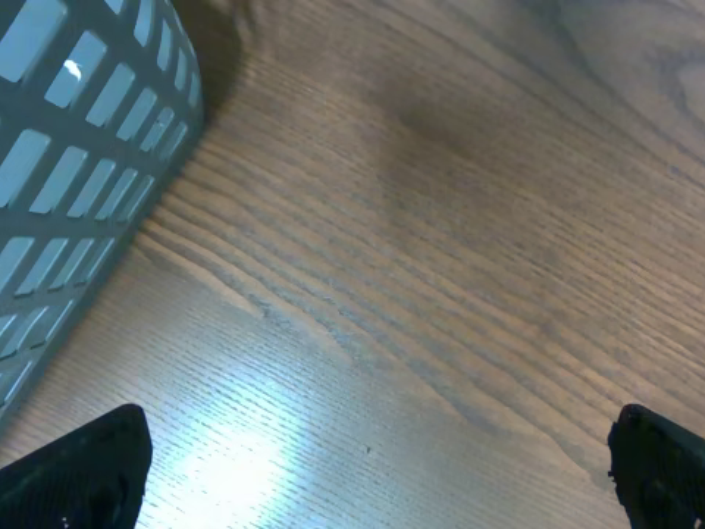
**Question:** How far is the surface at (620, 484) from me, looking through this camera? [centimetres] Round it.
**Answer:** roughly 9 centimetres

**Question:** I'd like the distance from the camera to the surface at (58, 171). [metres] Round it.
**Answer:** roughly 0.17 metres

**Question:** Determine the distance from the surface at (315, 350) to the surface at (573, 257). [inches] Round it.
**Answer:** roughly 7 inches

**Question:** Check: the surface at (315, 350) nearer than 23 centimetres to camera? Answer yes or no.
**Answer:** no

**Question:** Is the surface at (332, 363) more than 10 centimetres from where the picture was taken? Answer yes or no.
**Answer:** yes

